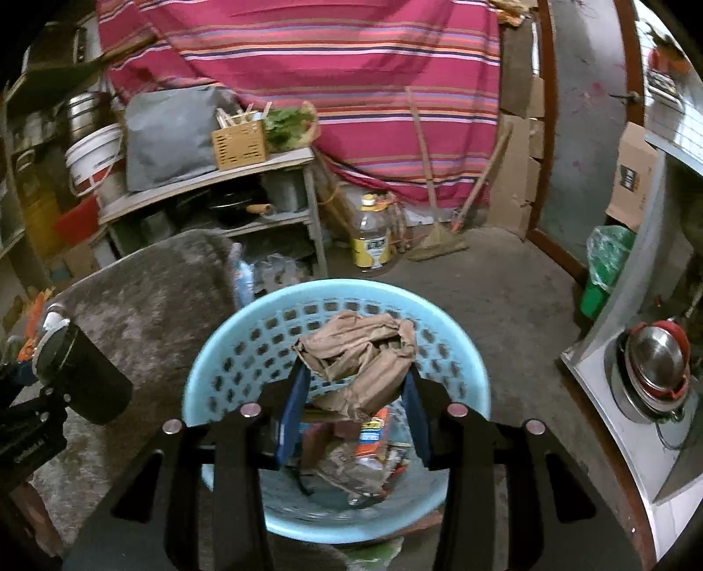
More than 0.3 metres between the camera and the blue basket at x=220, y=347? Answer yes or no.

no

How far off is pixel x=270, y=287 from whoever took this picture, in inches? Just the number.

39.0

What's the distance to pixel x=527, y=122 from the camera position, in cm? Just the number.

99.4

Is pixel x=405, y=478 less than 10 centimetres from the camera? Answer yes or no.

no

